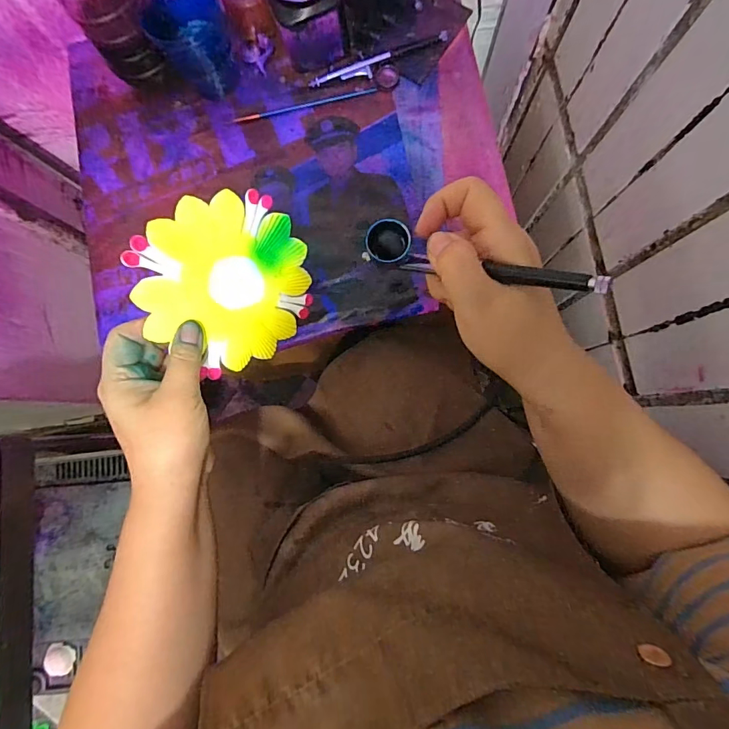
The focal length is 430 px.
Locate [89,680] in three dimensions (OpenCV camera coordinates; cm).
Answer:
(-17.0, 19.5, 26.7)

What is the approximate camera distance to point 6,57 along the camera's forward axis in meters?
0.493

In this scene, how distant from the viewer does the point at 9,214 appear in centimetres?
53.3

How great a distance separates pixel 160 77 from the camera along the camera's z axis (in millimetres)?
474

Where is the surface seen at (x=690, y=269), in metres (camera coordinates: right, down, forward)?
(0.250, -0.072, 0.331)

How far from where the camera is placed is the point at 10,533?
0.419m

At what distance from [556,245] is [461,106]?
208 millimetres

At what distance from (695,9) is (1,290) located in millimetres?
750

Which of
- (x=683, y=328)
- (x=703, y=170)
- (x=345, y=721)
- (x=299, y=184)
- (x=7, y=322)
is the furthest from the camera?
(x=7, y=322)

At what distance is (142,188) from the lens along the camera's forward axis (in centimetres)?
45.9

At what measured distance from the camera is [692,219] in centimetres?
32.0

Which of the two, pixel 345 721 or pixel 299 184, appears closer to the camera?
pixel 345 721

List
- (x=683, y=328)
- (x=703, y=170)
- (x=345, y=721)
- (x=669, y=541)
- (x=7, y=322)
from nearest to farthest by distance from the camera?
(x=345, y=721) → (x=669, y=541) → (x=703, y=170) → (x=683, y=328) → (x=7, y=322)

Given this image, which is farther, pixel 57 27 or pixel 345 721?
pixel 57 27

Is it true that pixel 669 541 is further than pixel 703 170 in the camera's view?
No

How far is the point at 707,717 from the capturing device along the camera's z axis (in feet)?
0.536

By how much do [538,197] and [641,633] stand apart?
0.518m

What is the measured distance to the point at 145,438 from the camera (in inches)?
10.80

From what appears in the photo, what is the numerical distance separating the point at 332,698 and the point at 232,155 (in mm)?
475

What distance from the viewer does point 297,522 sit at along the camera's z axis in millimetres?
465

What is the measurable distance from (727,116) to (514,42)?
1.123ft

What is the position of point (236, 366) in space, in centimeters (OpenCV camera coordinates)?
(-10.0, 0.1, 33.7)
